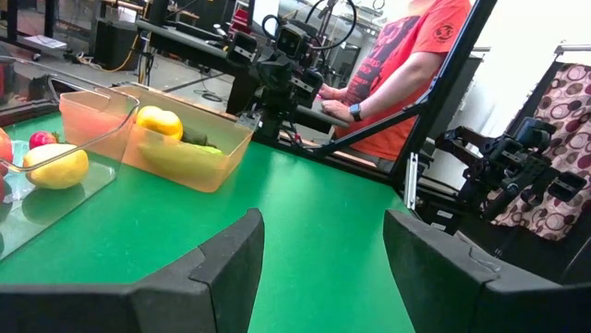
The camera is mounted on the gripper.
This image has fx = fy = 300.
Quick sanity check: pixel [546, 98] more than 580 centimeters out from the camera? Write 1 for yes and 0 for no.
0
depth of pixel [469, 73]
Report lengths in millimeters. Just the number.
3781
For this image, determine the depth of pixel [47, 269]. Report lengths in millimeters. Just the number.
254
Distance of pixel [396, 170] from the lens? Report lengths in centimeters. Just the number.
80.9
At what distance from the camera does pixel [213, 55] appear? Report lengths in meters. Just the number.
1.022
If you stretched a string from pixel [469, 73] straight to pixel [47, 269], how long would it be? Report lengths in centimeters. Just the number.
446.3
